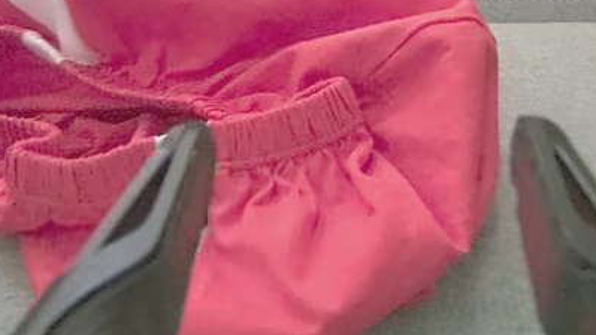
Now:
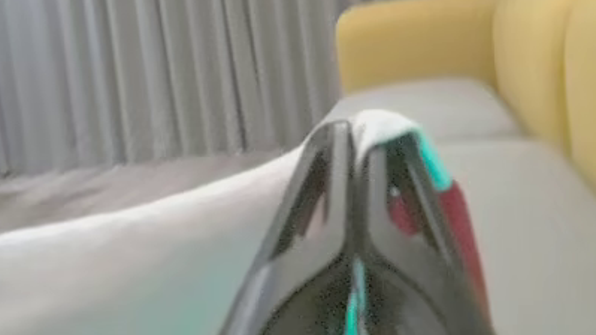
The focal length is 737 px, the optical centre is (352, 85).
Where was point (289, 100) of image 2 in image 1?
out of view
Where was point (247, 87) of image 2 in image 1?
out of view
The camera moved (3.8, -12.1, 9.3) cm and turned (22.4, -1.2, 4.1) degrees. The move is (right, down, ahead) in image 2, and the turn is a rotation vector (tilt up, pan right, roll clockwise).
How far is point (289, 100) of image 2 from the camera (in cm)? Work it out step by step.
In image 1: out of view, so can't triangulate
Estimated depth ≈ 368.2 cm
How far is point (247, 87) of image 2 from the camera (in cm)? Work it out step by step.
In image 1: out of view, so can't triangulate
Estimated depth ≈ 369.5 cm
